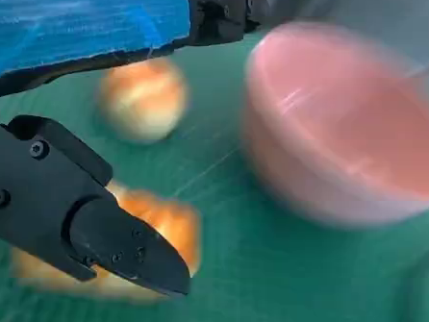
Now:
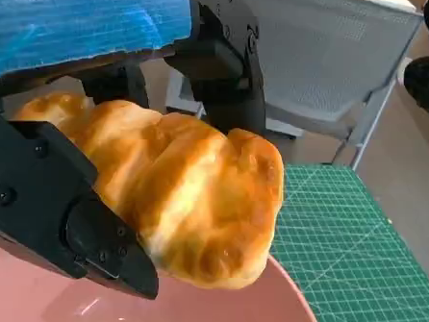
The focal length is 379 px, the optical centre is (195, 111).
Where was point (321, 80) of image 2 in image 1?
[423, 21]
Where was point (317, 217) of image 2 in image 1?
out of view
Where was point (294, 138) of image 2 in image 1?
hidden
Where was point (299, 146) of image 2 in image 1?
hidden
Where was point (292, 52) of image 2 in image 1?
out of view
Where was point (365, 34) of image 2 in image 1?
out of view
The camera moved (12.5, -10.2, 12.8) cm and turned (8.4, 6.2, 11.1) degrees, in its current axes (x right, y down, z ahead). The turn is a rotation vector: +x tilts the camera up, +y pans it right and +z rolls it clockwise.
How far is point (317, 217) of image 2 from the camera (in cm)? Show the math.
Match in image 1: out of view, so can't triangulate
Estimated depth ≈ 38.8 cm
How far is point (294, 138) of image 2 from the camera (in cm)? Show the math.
Match in image 1: hidden, so can't triangulate
Estimated depth ≈ 144.6 cm
